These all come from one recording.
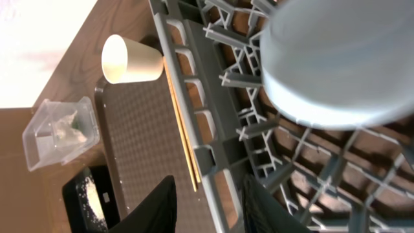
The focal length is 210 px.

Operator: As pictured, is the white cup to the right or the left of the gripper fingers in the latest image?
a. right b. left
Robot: b
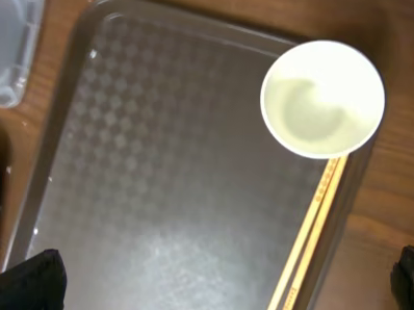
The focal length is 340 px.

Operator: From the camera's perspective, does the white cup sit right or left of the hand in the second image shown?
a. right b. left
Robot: a
